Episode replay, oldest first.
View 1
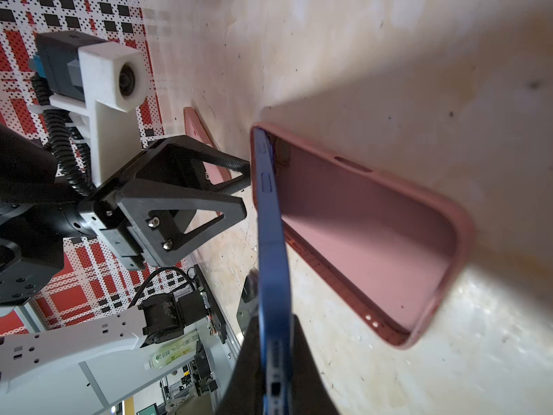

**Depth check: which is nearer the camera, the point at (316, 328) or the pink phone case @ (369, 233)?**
pink phone case @ (369, 233)

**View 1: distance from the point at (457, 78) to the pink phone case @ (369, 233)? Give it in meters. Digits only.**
0.069

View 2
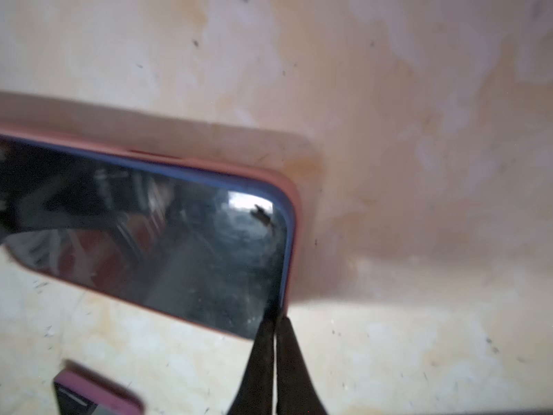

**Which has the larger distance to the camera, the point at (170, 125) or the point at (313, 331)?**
point at (313, 331)

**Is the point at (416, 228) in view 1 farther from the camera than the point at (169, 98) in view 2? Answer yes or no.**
yes

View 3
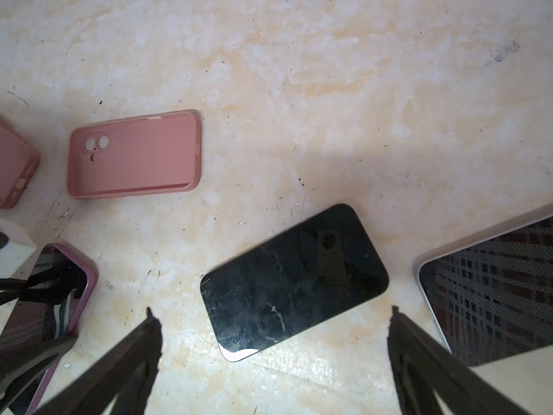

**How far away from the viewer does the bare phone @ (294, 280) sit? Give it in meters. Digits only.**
0.189

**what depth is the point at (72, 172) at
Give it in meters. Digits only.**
0.251

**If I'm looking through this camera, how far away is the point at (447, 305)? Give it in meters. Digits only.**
0.167

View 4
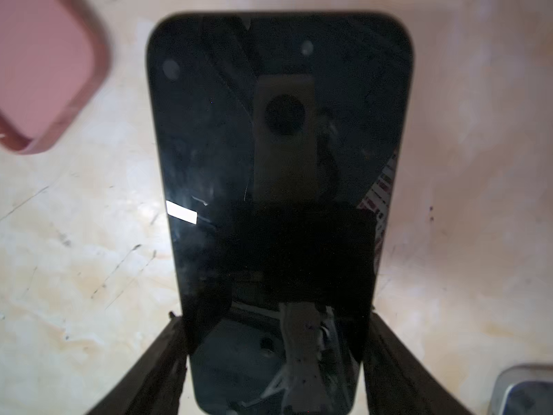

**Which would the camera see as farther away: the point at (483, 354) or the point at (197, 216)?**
point at (483, 354)

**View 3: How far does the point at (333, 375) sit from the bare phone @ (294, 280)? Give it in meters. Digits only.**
0.074

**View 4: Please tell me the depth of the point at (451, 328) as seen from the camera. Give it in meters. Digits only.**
0.138

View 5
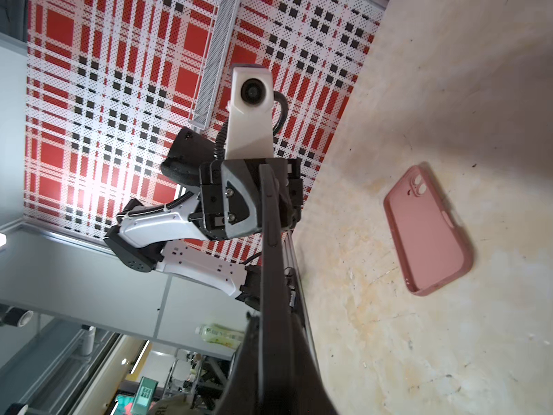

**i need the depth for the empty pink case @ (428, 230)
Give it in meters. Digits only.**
0.274

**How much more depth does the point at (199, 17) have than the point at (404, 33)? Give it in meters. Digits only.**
0.170

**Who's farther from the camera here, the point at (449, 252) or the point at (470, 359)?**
point at (449, 252)

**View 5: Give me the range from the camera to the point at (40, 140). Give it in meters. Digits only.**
0.761

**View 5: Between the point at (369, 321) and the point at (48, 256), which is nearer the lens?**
point at (369, 321)

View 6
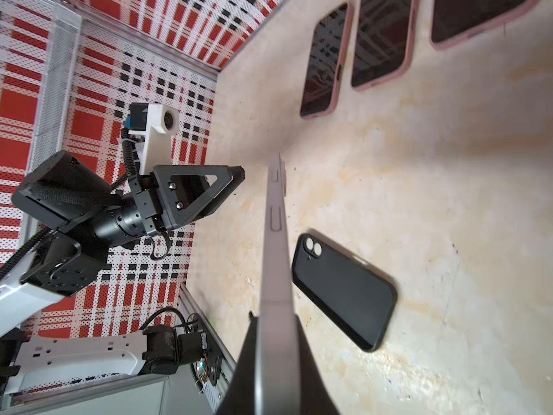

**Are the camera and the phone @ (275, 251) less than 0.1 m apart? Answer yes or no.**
yes

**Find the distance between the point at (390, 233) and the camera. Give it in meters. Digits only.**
0.246

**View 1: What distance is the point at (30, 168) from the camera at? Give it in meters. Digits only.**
0.168

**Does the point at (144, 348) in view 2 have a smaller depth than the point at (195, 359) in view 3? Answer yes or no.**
yes

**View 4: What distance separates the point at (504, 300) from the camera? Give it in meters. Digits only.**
0.131

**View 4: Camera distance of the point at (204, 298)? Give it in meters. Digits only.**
0.077

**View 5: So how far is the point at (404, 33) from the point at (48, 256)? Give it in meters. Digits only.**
1.359

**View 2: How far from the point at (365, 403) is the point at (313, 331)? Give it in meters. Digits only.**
0.049

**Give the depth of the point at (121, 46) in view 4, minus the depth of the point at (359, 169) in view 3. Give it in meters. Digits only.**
-0.088

